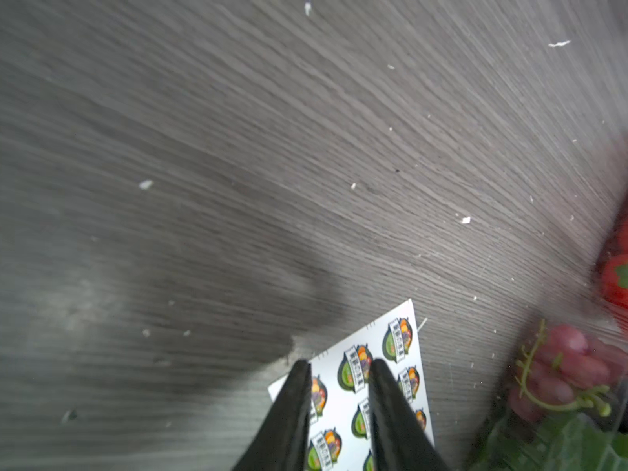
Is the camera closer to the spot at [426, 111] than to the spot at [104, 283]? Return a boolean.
False
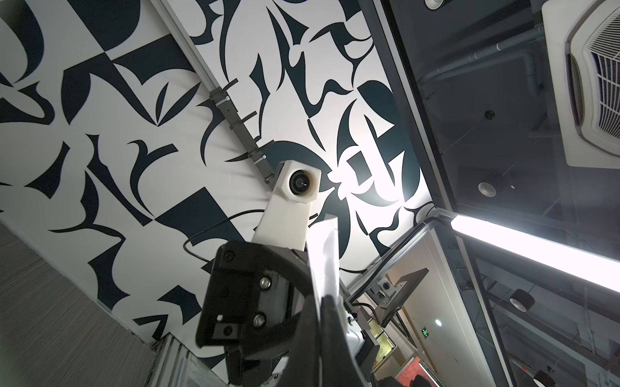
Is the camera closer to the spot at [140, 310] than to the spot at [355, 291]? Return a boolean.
True
